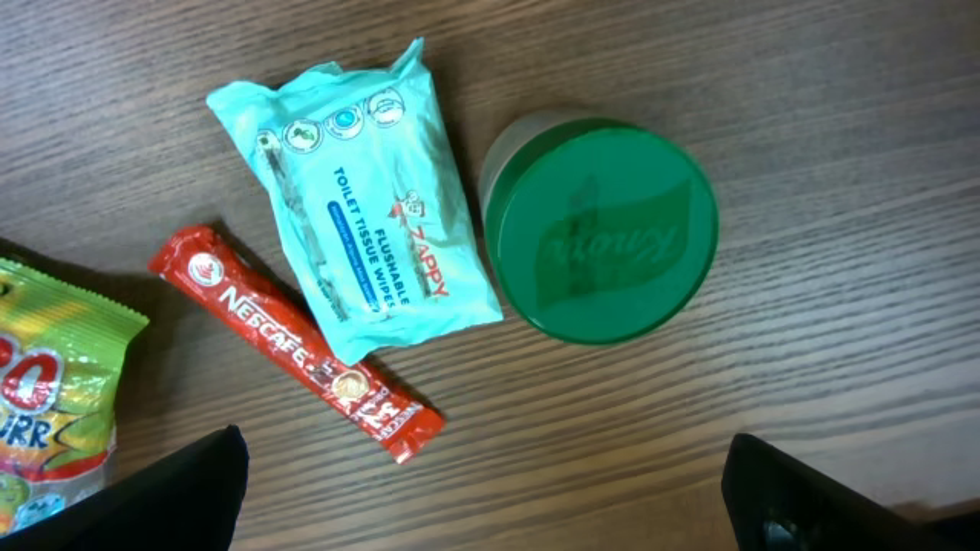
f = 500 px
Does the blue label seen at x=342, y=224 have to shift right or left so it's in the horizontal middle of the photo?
right
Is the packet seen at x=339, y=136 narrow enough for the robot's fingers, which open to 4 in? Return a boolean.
true
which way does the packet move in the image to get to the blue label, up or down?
down
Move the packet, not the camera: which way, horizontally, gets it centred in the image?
right
